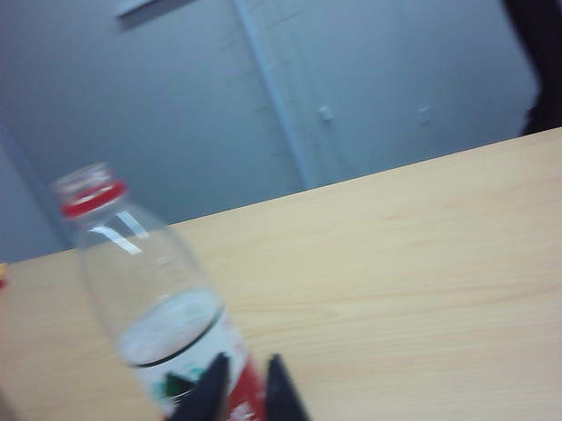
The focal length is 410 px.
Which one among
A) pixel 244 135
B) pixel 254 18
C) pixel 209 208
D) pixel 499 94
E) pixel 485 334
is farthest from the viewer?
pixel 209 208

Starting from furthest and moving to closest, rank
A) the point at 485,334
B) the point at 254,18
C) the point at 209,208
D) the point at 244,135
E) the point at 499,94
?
the point at 209,208, the point at 244,135, the point at 254,18, the point at 499,94, the point at 485,334

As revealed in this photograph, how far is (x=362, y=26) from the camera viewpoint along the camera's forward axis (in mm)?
1657

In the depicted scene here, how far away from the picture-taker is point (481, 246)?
415 mm

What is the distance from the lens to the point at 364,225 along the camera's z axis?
0.55 m

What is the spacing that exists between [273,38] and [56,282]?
1357mm

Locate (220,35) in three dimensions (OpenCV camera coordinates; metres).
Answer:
(-0.264, -0.768, 1.817)

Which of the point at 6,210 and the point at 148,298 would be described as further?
the point at 6,210

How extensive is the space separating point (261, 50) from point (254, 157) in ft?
1.62

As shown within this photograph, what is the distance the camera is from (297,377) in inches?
13.70

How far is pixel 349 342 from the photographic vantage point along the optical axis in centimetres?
36.2

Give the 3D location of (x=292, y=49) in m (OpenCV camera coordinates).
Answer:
(0.049, -0.693, 1.770)

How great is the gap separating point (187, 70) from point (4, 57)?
94.4 cm

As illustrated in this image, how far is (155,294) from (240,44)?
1780 mm

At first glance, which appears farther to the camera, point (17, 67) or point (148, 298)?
point (17, 67)

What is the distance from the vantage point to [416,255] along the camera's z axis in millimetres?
442

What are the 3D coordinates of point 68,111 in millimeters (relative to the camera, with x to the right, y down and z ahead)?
(-1079, -502, 2118)

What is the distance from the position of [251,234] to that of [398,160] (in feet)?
4.32

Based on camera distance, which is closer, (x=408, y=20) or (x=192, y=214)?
(x=408, y=20)

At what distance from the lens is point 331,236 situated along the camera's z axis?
0.56 m

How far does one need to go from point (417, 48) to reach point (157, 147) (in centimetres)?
130.4

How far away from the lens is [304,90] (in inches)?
71.87

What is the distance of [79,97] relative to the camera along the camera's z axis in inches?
81.15
